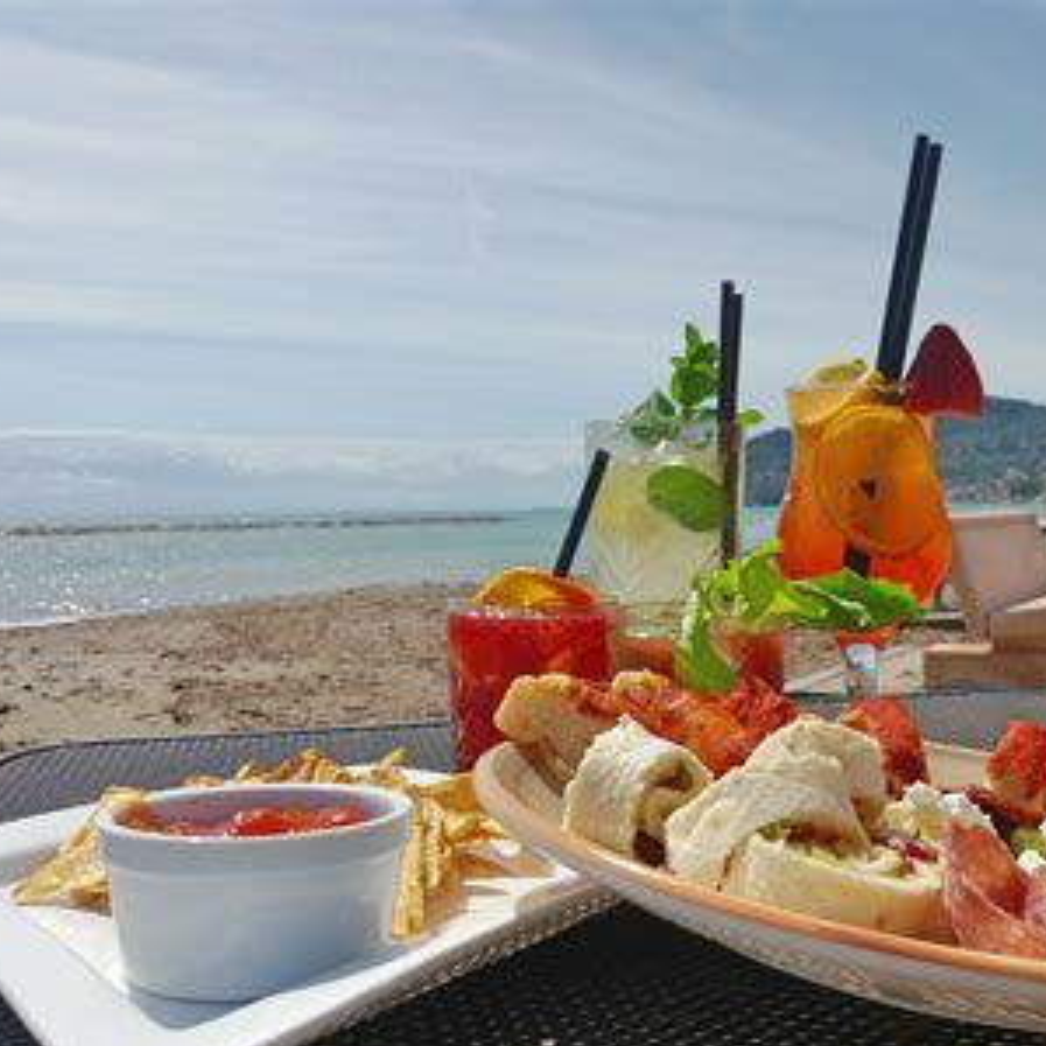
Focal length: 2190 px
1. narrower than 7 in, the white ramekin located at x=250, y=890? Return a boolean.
True
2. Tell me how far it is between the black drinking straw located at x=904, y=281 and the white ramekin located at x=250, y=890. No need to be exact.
17 in
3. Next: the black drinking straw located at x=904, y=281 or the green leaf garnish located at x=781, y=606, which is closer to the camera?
The green leaf garnish
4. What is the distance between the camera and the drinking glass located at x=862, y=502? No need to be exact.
35 in
